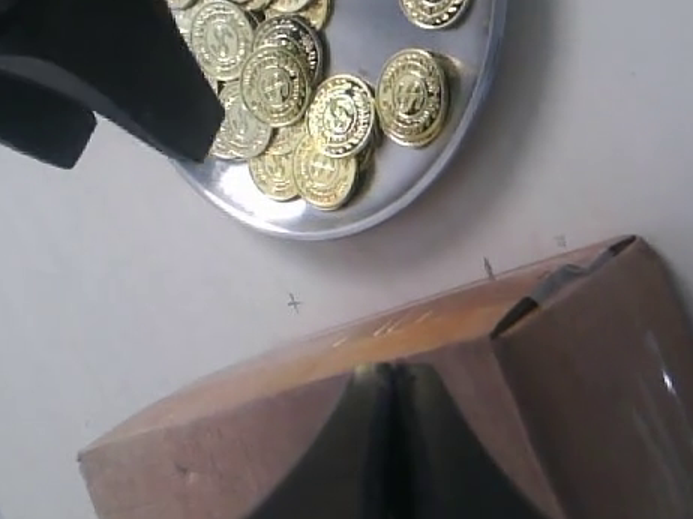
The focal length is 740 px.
depth from camera for point [3, 473]
Answer:
Point [3, 473] is at a depth of 22.2 inches.
What depth would a depth sensor at the camera report for point [417, 24]?
Answer:
The camera sees point [417, 24] at a depth of 10.5 inches.
Can you estimate how far point [606, 0] is from point [239, 507]?
Answer:
The segment joining point [239, 507] and point [606, 0] has a length of 7.8 inches.
I want to know how far point [239, 507] is from the camera.
Answer:
The picture puts point [239, 507] at a depth of 9.3 inches.
Say how far point [3, 473] is from point [417, 24].
Answer:
A straight line from point [3, 473] to point [417, 24] would be 18.5 inches long.
From the camera's point of view, is point [198, 485] more than 4.6 inches away?
Answer:
Yes
camera to point [164, 510] distance pls
Answer:
The z-distance from the camera to point [164, 510] is 10.3 inches.
Find the depth of point [606, 0].
Answer:
From the look of it, point [606, 0] is 9.0 inches from the camera.
